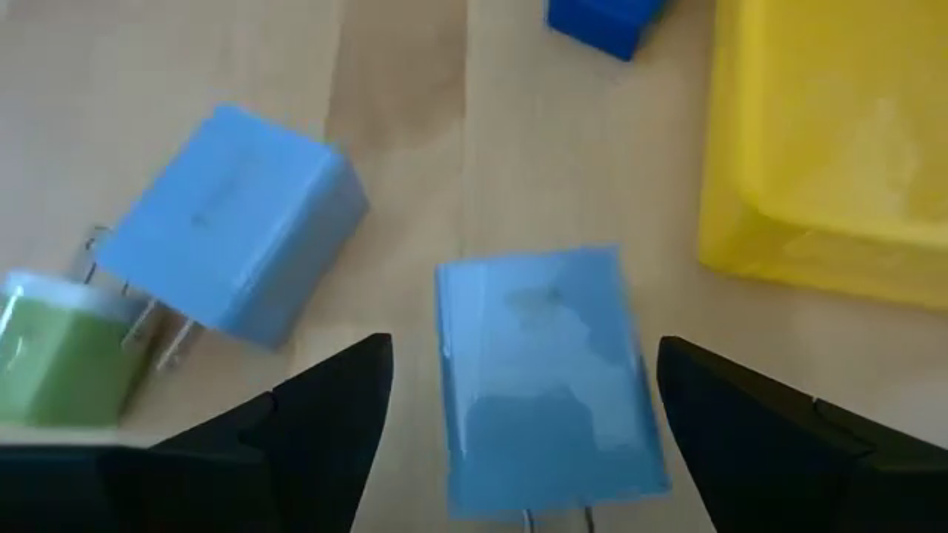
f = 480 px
[request] Which direction, right or left, in the image should the light-blue block located at (547,376) be carried to place it onto the green block located at (52,356)?
[reply] Left
[request] A robot computes the horizontal offset from the light-blue block located at (547,376) to the green block located at (52,356) in image pixels, with x increasing rightward. Is that offset positive or negative?
[reply] Negative
